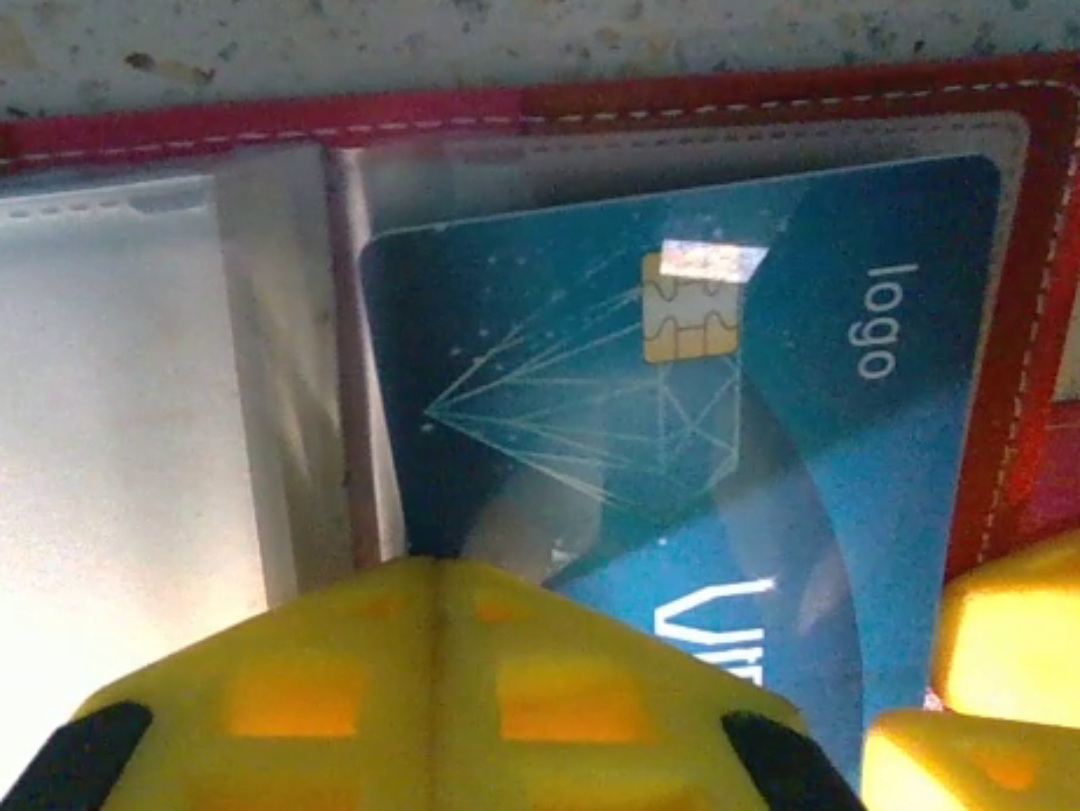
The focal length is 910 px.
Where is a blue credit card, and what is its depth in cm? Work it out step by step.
Position in the image: (679, 407)
Edges: (406, 526), (959, 458)
Apparent size = sqrt((959 - 406)^2 + (526 - 458)^2) = 557 px
Real size ≈ 5.8 cm
Distance from the camera = focal length * real size / apparent size = 910 * 5.8 / 557 = 9.5 cm
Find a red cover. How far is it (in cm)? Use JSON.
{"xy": [1067, 96], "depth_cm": 8.5}
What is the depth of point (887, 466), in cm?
9.2
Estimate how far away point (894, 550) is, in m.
0.097
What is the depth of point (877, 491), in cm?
9.4
